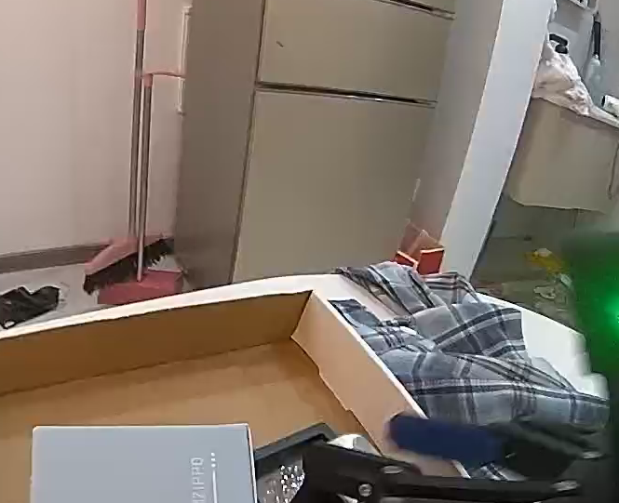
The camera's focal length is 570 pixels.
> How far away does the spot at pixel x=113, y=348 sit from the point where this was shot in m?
0.29 metres
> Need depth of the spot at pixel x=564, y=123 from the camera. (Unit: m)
1.85 metres
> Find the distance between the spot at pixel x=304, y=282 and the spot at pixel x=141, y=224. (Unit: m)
1.12 metres
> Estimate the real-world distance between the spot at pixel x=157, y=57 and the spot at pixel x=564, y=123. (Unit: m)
1.35 metres
